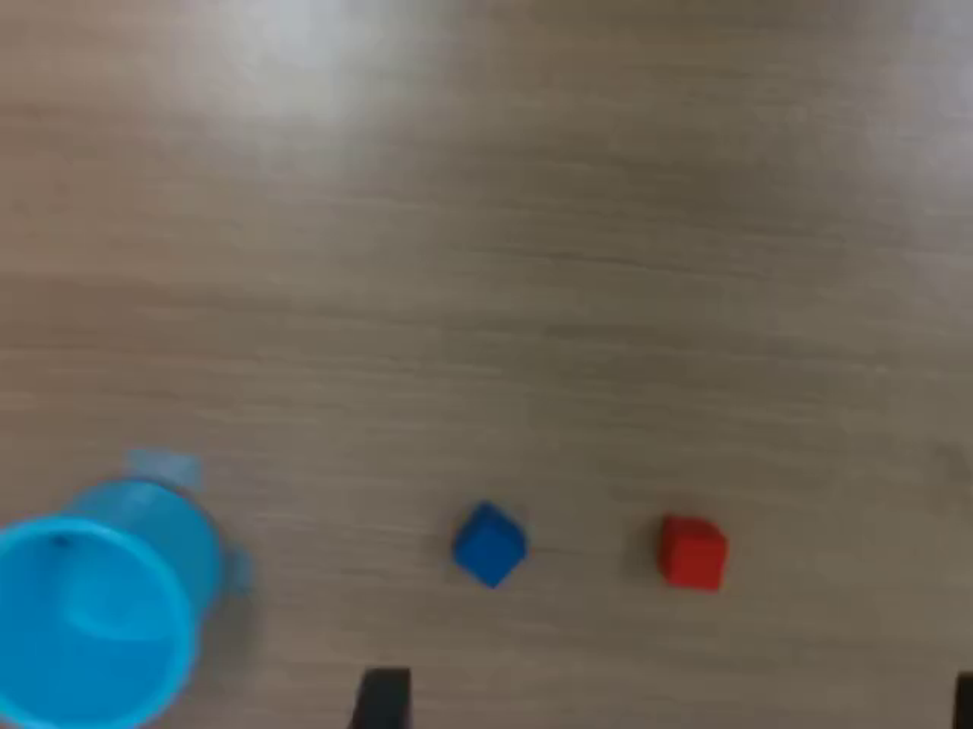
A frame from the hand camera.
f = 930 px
- Suppose the red cube at (694, 550) is pushed on its left side, camera view. Does it slide toward the blue cube at (491, 542)?
= no
- In the camera's view, should the gripper head right or left to get from the blue cube at (491, 542) to the red cube at (694, 550)?
= right
